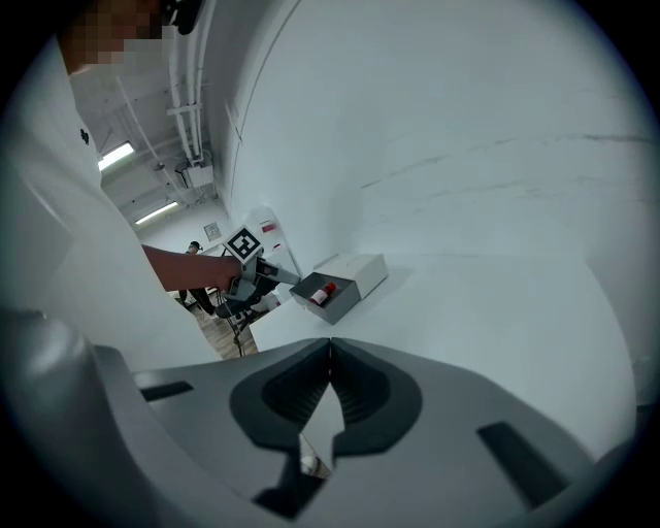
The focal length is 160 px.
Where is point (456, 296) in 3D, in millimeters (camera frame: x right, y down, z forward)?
(249, 67, 254)

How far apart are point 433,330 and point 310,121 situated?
794mm

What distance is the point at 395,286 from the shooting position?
1.199ft

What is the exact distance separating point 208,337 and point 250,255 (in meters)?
2.349

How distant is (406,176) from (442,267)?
10.38 inches

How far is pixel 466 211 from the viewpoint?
30.1cm

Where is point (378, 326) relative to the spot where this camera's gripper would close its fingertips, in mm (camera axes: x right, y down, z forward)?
(100, 68, 169)

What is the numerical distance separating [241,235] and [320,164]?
1.583ft

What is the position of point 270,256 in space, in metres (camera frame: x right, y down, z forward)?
(-0.487, -0.052, 1.247)

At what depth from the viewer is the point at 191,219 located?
315.8cm

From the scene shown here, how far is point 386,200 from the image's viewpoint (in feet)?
1.515

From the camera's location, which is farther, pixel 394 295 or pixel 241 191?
pixel 241 191

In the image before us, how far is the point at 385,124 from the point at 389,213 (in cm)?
27.1

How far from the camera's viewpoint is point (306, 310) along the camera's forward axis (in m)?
0.416

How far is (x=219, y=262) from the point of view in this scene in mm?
292

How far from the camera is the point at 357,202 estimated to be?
1.820 feet

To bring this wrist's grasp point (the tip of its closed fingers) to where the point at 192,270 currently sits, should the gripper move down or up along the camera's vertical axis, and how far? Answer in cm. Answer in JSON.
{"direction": "up", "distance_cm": 3.7}

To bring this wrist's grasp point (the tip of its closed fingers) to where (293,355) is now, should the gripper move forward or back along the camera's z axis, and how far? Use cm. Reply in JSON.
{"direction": "back", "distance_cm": 2.4}

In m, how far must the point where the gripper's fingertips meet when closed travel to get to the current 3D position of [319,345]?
0.010

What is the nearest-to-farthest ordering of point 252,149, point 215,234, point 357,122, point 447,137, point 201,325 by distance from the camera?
point 447,137 < point 357,122 < point 252,149 < point 201,325 < point 215,234

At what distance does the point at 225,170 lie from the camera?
1970 mm

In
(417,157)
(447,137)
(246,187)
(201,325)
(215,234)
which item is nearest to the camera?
(447,137)

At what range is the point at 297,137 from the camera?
609 mm

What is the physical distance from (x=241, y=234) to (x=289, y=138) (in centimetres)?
65.7

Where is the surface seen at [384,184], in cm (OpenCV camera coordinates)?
(16.9, -24.3, 43.9)

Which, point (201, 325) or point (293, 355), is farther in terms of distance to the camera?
point (201, 325)
